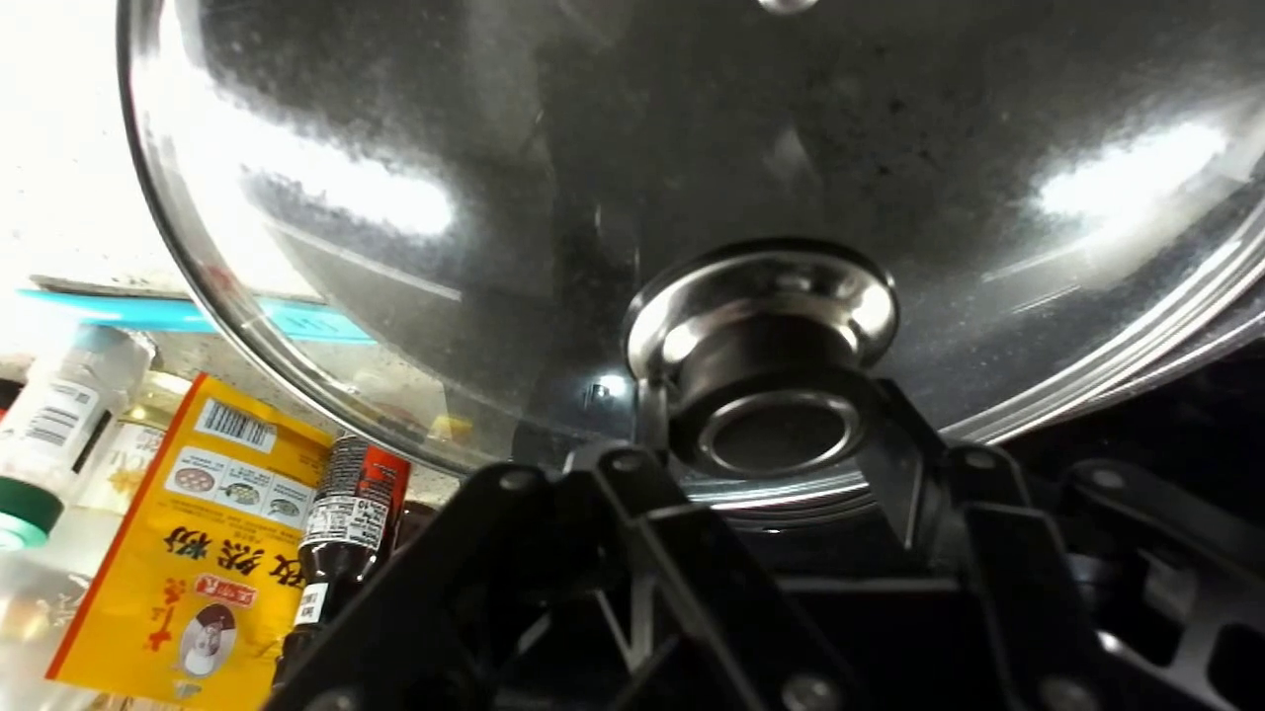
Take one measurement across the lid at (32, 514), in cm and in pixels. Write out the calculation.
Physical size: about 2.8 cm
Endpoints: (32, 485), (32, 546)
Size in the image = 546 - 485 = 61 px
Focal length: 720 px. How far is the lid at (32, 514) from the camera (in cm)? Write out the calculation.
Distance from the camera = focal length * physical size / size in the image = 720 * 2.8 / 61 = 33.0 cm
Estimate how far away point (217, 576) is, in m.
0.387
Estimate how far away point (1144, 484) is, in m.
0.116
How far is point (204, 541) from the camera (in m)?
0.389
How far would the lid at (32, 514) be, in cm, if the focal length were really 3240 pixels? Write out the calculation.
Distance from the camera = focal length * physical size / size in the image = 3240 * 2.8 / 61 = 148.7 cm
